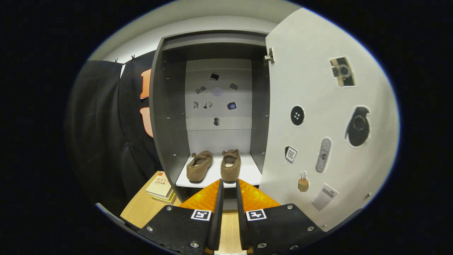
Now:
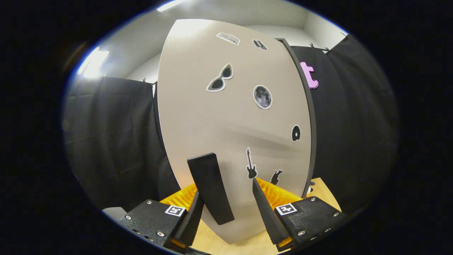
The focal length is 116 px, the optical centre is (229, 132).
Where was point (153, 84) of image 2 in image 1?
[123, 64]
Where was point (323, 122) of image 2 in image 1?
hidden
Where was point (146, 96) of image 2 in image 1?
[113, 77]
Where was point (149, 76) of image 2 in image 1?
[123, 56]
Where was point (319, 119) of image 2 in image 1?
hidden
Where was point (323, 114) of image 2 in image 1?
hidden
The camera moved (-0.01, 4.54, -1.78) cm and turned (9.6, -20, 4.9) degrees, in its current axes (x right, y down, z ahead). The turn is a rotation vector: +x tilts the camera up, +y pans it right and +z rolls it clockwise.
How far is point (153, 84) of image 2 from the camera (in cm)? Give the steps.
Same point in image 1: (123, 64)
Lens distortion: too large to triangulate
Depth ≈ 103.7 cm
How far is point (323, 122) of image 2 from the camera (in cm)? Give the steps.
Same point in image 1: hidden, so can't triangulate
Depth ≈ 67.7 cm
